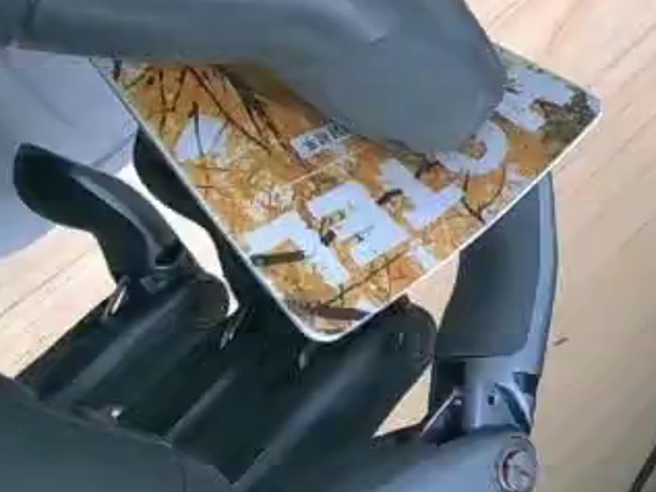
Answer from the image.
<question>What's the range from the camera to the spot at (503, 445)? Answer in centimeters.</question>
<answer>12.8cm</answer>
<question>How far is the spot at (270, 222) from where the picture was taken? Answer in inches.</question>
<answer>4.6in</answer>
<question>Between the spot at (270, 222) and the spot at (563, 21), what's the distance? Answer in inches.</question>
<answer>7.9in</answer>
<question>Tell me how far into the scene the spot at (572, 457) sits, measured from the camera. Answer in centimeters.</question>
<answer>35.3cm</answer>
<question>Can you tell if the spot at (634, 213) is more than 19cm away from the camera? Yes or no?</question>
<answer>yes</answer>
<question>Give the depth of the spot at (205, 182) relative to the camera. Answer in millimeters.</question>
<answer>118mm</answer>
